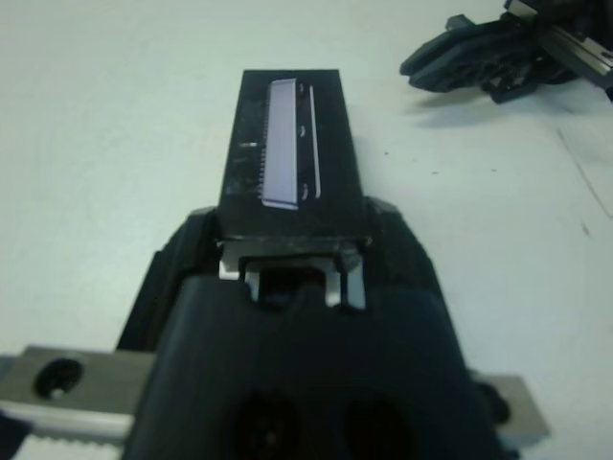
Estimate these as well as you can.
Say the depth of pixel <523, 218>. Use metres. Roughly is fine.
0.16 metres.
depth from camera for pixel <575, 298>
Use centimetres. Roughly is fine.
14 centimetres.
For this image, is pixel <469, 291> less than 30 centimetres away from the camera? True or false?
True.
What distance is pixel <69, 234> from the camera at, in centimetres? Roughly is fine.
17 centimetres.
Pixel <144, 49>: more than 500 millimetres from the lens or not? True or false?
False.
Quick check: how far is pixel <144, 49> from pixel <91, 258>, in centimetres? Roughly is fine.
20 centimetres.
